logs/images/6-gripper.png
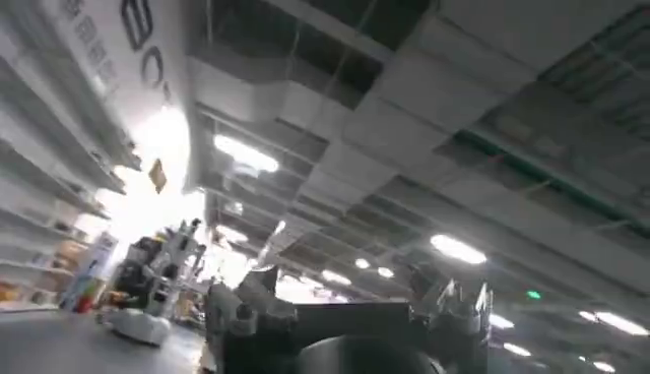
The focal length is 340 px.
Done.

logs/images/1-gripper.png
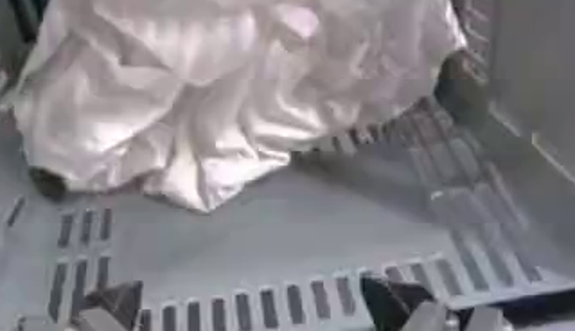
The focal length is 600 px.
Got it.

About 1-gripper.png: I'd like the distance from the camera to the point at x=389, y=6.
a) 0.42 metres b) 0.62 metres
a) 0.42 metres
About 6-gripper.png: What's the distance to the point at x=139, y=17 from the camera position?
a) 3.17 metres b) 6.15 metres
a) 3.17 metres
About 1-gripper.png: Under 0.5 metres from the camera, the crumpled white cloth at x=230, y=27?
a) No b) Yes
b) Yes
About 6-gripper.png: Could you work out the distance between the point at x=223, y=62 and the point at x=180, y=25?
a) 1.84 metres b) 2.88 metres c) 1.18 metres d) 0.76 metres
d) 0.76 metres
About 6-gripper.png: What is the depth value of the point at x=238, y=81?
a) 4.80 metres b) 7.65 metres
a) 4.80 metres
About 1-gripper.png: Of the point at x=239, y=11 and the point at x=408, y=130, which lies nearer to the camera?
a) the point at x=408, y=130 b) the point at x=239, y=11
b) the point at x=239, y=11
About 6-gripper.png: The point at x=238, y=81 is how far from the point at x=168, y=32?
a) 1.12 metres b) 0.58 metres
a) 1.12 metres
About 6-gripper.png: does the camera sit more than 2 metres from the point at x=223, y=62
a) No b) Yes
b) Yes
